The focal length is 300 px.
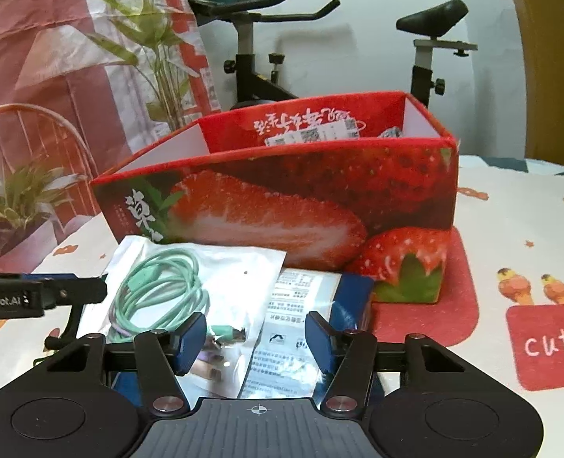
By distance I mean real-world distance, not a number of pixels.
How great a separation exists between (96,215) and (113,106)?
9.91 inches

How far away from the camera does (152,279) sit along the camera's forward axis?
21.5 cm

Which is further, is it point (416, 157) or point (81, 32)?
point (81, 32)

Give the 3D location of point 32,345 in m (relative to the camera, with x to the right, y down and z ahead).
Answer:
(-0.292, 0.133, 0.233)

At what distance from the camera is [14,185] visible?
35.1 cm

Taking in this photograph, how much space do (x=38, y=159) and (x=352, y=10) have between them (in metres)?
1.142

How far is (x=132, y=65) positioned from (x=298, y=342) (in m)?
0.730

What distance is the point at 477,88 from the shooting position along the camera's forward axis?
848 mm

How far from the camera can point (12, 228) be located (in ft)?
1.160

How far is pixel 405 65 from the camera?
3.098ft

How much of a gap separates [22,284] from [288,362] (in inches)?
6.17

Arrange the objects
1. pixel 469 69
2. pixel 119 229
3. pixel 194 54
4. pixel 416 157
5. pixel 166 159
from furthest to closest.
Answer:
pixel 469 69 → pixel 194 54 → pixel 166 159 → pixel 119 229 → pixel 416 157

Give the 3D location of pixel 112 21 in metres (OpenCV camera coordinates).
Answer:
(-0.388, -0.514, 0.487)

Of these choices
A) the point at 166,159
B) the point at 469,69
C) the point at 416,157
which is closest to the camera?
the point at 416,157

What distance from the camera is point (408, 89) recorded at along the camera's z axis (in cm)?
99.0

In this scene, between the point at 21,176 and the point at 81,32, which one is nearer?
the point at 21,176

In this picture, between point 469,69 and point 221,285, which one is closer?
point 221,285

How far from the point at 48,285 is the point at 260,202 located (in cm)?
14.8

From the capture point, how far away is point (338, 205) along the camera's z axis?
183 mm

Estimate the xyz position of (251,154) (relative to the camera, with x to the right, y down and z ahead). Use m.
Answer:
(-0.018, -0.047, 0.180)

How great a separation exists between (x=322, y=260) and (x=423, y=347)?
0.127 meters

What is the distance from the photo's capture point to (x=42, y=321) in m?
0.268

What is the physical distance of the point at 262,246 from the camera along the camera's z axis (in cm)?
21.9
